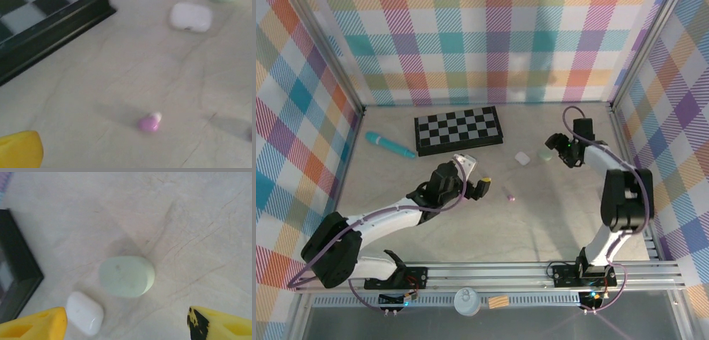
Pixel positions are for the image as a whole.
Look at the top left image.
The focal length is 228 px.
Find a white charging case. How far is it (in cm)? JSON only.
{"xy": [190, 17], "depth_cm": 32.0}
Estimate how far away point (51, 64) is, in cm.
29.0
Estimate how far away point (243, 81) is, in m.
0.281
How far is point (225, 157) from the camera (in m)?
0.227
